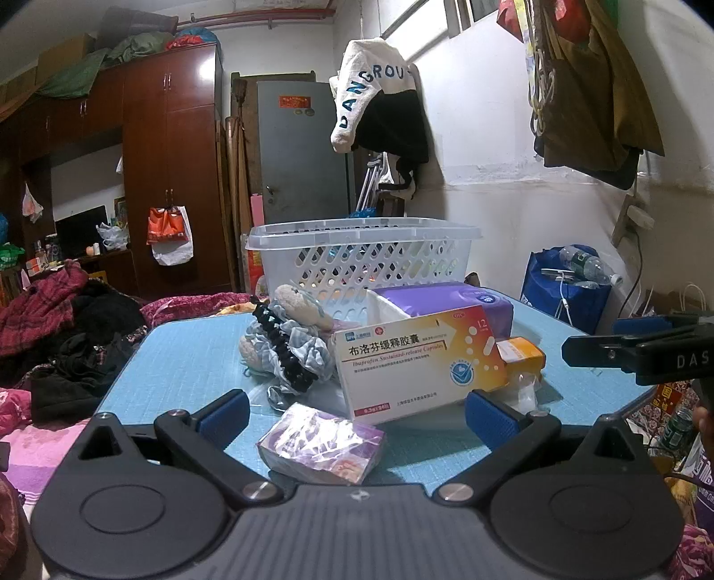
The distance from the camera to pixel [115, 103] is 163 centimetres.
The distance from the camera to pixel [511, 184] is 96 centimetres.
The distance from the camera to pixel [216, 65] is 188 centimetres.
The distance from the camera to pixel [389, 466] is 20 centimetres.
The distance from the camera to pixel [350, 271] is 36 centimetres.
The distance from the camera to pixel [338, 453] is 18 centimetres.
